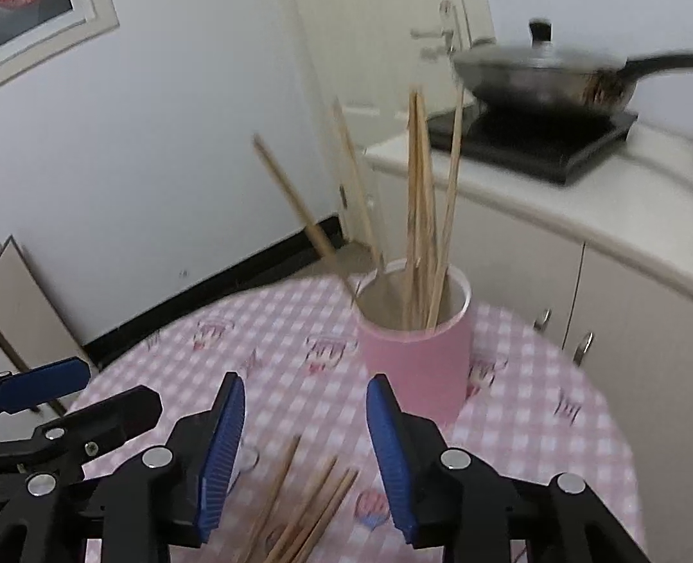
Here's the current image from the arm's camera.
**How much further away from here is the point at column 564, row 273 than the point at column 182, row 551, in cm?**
18.4

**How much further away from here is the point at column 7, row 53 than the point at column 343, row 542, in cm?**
66.9

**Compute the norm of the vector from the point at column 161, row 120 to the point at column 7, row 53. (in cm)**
74.6

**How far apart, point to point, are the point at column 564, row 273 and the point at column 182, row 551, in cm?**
46.5

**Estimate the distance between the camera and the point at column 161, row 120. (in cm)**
131.6

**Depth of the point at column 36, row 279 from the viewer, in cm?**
124.7

